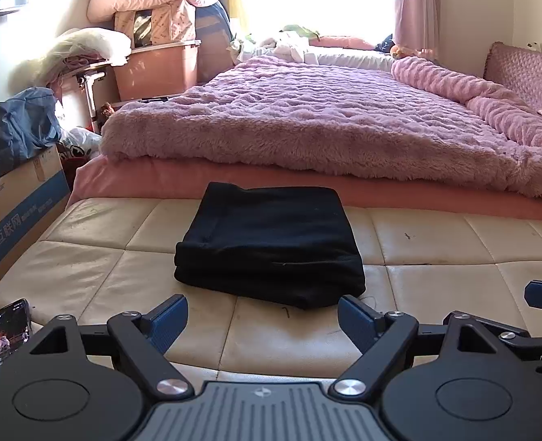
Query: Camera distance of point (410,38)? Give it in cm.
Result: Roughly 186 centimeters from the viewpoint.
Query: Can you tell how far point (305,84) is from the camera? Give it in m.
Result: Roughly 1.23 meters from the viewpoint.
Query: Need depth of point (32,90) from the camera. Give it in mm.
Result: About 957 millimeters.
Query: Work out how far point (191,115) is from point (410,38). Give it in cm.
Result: I'd say 211 centimeters.
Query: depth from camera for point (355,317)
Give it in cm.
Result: The depth is 12 centimeters.
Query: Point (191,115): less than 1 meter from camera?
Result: Yes
